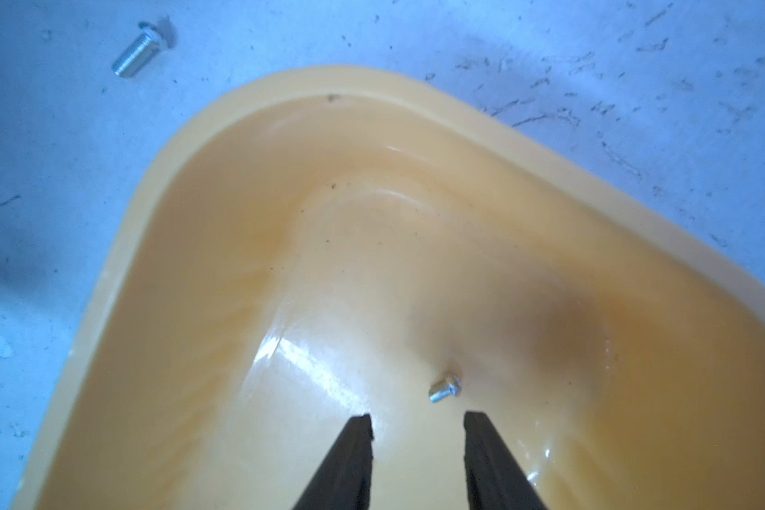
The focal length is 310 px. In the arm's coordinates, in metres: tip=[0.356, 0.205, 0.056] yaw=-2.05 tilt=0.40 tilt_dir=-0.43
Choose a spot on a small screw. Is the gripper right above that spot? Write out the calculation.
Small screw: pixel (143, 47)
Where the gripper would land: (418, 373)
Offset right in the image ~ -0.110 m
Offset up in the image ~ 0.124 m
Image right, in the arm's axes = (cos(yaw), sin(yaw)) = (cos(-2.05), sin(-2.05)) = (-0.461, -0.887)
Image up, in the arm's axes = (-sin(yaw), cos(yaw)) = (0.887, -0.461)
Move = offset right * image right + offset up * image up = -0.110 * (-0.461, -0.887) + 0.124 * (0.887, -0.461) = (0.161, 0.040) m
New position = tip + move = (0.356, 0.205) + (0.161, 0.040) = (0.517, 0.245) m
Length of the move = sqrt(0.161**2 + 0.040**2) = 0.166 m
Lined up (within 0.02 m)? 0.166 >= 0.02, so no
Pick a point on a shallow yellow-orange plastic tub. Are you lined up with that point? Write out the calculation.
Shallow yellow-orange plastic tub: pixel (357, 243)
Where the gripper would land: (418, 373)
Offset right in the image ~ -0.026 m
Offset up in the image ~ 0.053 m
Image right, in the arm's axes = (cos(yaw), sin(yaw)) = (cos(-2.05), sin(-2.05)) = (-0.461, -0.887)
Image up, in the arm's axes = (-sin(yaw), cos(yaw)) = (0.887, -0.461)
Move = offset right * image right + offset up * image up = -0.026 * (-0.461, -0.887) + 0.053 * (0.887, -0.461) = (0.059, -0.001) m
New position = tip + move = (0.356, 0.205) + (0.059, -0.001) = (0.415, 0.204) m
Length of the move = sqrt(0.059**2 + (-0.001)**2) = 0.059 m
Lined up (within 0.02 m)? 0.059 >= 0.02, so no
